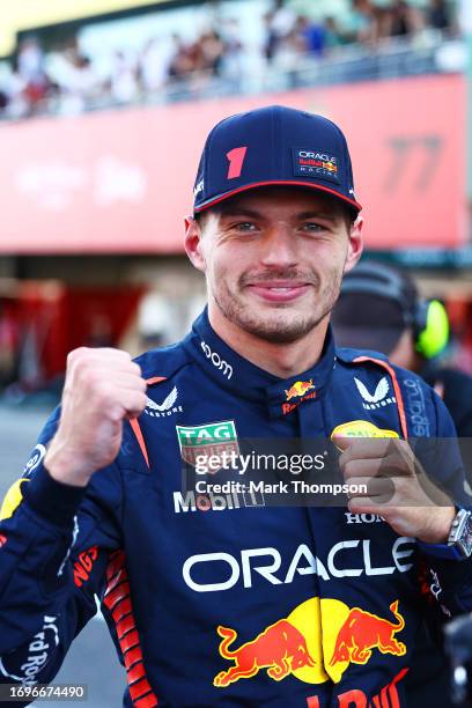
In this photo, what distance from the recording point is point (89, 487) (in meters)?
1.55

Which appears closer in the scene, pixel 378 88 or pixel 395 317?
pixel 395 317

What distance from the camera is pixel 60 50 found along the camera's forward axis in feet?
55.6

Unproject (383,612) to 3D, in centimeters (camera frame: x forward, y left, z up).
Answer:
(174, -28, -50)

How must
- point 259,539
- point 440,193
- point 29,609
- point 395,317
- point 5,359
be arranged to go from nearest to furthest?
1. point 29,609
2. point 259,539
3. point 395,317
4. point 440,193
5. point 5,359

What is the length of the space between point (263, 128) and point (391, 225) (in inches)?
356

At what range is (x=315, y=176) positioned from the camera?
166 centimetres

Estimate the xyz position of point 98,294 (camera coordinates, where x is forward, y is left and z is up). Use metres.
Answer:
(16.03, 2.44, 1.06)

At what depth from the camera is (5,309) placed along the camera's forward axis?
1712cm

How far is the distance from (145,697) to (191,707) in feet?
0.33

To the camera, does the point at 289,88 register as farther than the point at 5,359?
No

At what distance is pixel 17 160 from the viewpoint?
46.8 feet

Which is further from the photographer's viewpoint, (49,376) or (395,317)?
(49,376)

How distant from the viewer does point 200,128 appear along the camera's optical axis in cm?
1200

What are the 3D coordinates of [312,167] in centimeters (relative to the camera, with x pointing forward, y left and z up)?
(167, -14, 34)

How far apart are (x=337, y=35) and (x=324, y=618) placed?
35.2 feet

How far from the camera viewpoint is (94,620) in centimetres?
363

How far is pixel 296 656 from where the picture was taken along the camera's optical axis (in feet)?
5.37

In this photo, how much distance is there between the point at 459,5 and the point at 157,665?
9.46 meters

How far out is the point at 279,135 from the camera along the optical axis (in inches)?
66.1

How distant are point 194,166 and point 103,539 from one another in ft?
36.9

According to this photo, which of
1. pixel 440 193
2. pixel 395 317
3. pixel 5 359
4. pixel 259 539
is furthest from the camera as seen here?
pixel 5 359

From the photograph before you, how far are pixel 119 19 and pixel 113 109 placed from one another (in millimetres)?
4231
